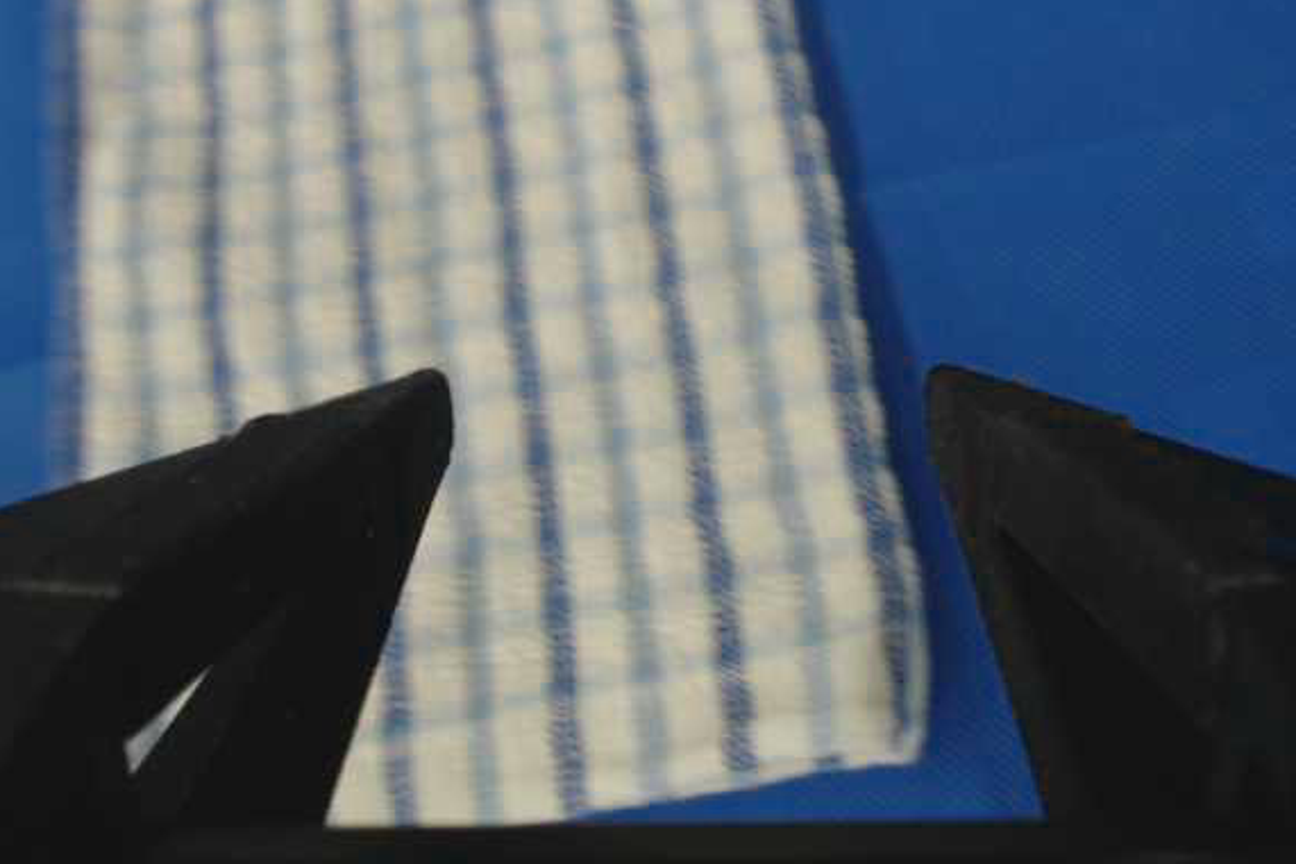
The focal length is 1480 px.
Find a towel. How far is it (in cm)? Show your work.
Position in the image: (432, 75)
Edge pixels: (63, 301), (853, 294)
Apparent size = sqrt((853 - 63)^2 + (301 - 294)^2) = 790 px
Real size ≈ 14.1 cm
Distance = focal length * real size / apparent size = 1480 * 14.1 / 790 = 26.4 cm
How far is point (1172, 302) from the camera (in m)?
0.243
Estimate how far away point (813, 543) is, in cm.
23.4
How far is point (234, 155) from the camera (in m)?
0.271
